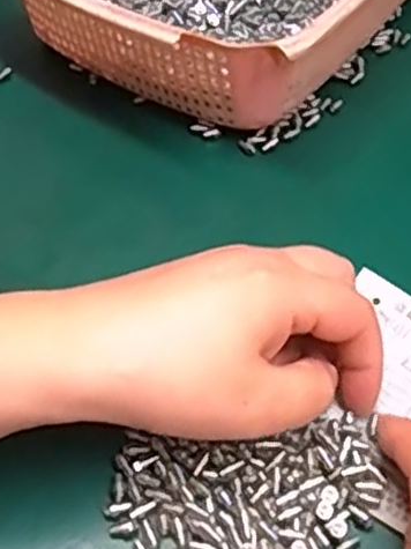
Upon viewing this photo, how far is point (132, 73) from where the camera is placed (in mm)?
418

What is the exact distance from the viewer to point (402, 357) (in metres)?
0.330

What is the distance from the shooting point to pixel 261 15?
44.6 centimetres

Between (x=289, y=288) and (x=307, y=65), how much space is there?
16.2 centimetres

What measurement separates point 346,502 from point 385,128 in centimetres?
21.5

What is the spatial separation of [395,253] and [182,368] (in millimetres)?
158

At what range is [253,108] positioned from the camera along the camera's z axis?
1.320 ft

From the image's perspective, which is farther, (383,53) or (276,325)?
(383,53)

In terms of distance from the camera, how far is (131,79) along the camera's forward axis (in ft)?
1.396

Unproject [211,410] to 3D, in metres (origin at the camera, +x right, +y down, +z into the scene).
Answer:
(0.002, 0.044, 0.268)

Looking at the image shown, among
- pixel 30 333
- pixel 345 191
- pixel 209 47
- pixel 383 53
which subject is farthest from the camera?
pixel 383 53

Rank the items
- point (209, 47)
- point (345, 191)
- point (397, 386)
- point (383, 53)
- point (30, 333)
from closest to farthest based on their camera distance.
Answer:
point (30, 333) → point (397, 386) → point (209, 47) → point (345, 191) → point (383, 53)

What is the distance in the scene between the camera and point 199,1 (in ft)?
1.463

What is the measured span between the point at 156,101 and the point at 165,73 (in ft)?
0.096

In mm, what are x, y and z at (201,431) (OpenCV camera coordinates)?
(-1, 52, 272)

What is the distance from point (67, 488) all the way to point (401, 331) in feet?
0.482

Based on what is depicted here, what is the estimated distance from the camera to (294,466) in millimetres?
297

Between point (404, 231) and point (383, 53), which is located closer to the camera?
point (404, 231)

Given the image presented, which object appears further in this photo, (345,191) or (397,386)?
(345,191)

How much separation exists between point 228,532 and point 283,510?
21 mm

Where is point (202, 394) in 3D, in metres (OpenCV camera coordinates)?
(-0.001, 0.039, 0.266)

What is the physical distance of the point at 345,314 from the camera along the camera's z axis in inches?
11.34

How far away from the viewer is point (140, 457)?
0.306m
